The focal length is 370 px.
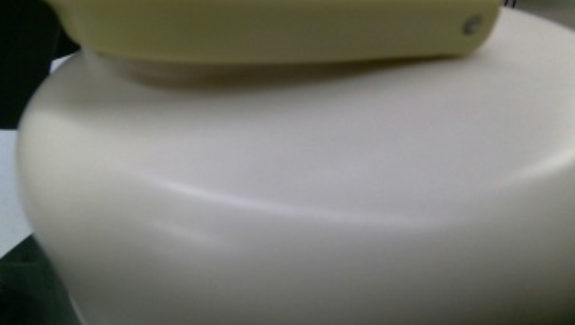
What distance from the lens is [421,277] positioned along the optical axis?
4.5 cm

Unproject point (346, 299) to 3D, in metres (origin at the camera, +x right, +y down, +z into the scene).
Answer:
(0.007, 0.017, 0.044)

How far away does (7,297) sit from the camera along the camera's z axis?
6.8cm

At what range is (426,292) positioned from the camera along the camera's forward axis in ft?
0.146

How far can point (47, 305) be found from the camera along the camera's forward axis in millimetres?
67

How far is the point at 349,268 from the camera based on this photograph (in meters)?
0.045

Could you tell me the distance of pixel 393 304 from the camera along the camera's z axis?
0.044 meters

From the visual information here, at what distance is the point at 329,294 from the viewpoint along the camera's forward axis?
0.044 meters

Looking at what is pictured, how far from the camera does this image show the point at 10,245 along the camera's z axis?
170mm

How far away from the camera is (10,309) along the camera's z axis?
68mm

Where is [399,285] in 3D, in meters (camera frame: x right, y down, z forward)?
(0.014, 0.015, 0.044)
